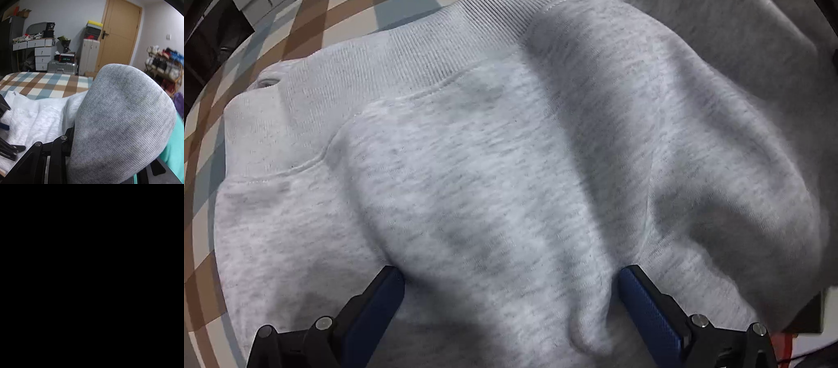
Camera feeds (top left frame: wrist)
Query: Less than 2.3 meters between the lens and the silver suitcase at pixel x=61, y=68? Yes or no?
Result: Yes.
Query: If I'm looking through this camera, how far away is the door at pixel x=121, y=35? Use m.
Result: 1.54
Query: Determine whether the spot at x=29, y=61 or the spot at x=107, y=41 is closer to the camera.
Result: spot at x=29, y=61
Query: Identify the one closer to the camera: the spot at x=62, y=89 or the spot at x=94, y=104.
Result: spot at x=94, y=104
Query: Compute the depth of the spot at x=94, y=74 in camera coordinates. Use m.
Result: 1.42
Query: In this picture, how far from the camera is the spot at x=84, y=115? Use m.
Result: 0.08
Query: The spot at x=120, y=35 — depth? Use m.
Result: 1.54
